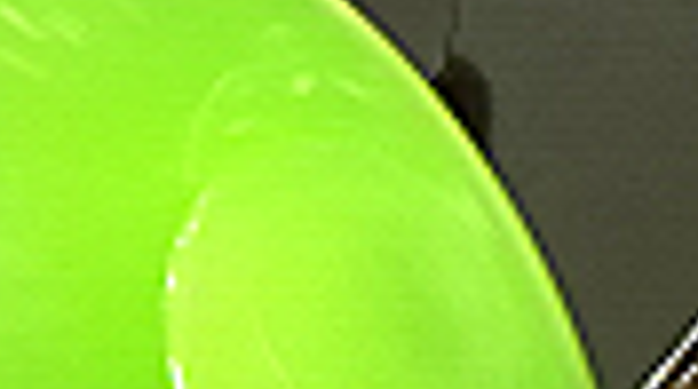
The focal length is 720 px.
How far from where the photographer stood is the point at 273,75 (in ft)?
0.495

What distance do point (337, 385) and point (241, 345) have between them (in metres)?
0.027

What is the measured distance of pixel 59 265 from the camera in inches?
7.00

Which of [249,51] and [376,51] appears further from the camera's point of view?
[249,51]

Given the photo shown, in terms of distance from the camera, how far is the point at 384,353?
157 mm

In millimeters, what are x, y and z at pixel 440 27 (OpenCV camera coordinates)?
(64, -115, 500)

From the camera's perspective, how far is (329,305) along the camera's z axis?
164mm

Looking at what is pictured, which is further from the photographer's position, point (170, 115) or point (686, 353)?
point (686, 353)

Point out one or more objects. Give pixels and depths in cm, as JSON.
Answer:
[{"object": "wide lime-green bowl", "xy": [210, 281], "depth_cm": 18.0}]

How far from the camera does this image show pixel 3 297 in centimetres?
17.5

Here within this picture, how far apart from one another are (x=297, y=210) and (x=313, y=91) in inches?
1.23

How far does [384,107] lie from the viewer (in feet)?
0.423

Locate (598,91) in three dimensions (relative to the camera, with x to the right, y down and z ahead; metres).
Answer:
(0.147, -0.062, 0.411)

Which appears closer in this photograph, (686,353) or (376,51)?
(376,51)

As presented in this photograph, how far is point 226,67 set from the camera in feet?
0.511

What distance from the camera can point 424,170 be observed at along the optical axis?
5.49 inches

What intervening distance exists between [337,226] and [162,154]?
4.6 cm

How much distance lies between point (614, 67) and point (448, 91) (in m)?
0.103
